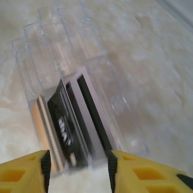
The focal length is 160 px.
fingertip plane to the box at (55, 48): 0.21 m
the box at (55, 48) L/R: Left
